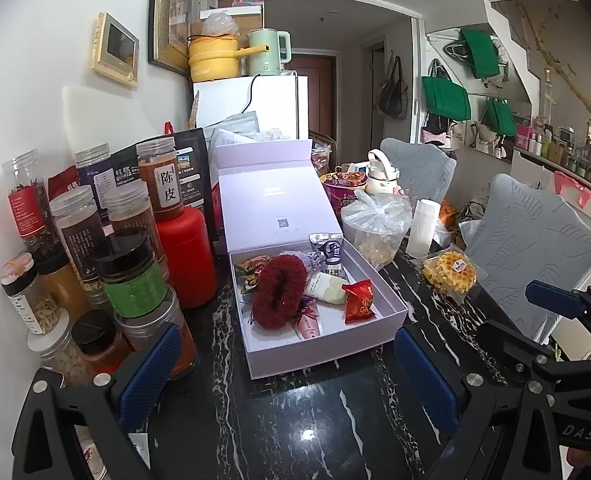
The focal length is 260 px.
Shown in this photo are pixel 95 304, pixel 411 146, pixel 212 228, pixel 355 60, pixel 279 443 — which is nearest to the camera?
pixel 279 443

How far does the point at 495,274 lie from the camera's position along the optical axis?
56.8 centimetres

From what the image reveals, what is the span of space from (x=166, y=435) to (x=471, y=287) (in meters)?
0.535

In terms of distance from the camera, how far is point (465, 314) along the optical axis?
373 mm

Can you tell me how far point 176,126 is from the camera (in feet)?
3.074

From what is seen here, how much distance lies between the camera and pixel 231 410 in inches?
9.71

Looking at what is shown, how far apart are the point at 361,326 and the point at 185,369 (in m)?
0.234

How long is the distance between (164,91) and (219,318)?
87.5 cm

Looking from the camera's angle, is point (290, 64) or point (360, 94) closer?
point (360, 94)

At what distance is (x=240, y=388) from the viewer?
0.276 m

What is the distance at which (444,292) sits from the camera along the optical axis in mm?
400

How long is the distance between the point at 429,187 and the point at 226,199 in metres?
0.647

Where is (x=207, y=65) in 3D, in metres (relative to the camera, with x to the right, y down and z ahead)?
(-0.362, -0.744, 0.851)

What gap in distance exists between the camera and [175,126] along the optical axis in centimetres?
91.4

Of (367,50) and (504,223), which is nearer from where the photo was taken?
(504,223)

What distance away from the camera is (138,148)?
0.954ft

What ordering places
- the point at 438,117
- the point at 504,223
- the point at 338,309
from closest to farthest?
the point at 338,309, the point at 504,223, the point at 438,117

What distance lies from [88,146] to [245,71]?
0.948m

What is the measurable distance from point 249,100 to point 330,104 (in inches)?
125.61

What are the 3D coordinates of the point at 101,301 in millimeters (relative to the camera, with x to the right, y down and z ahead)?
(-241, 74, 244)

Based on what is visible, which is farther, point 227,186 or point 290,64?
point 290,64

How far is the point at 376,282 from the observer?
1.294ft

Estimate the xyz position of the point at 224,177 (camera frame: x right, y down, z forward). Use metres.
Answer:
(-0.156, -0.140, 0.538)
